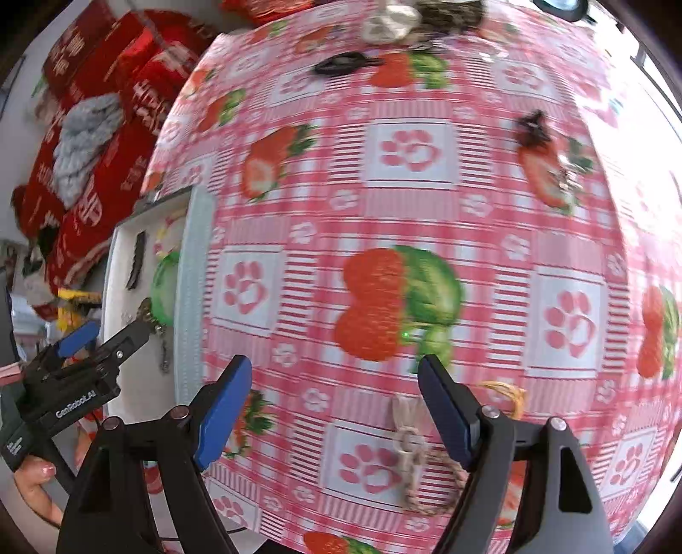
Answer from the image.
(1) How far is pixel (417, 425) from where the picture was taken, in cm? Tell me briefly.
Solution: 15.3 centimeters, roughly.
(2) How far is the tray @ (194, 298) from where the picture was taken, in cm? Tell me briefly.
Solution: 21.6 centimeters, roughly.
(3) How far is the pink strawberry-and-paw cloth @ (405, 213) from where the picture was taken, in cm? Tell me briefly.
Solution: 17.5 centimeters, roughly.
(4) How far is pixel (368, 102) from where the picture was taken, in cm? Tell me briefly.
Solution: 20.0 centimeters, roughly.
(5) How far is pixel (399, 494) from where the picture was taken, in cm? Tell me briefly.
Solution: 14.7 centimeters, roughly.
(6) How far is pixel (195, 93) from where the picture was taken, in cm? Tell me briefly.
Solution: 32.9 centimeters, roughly.
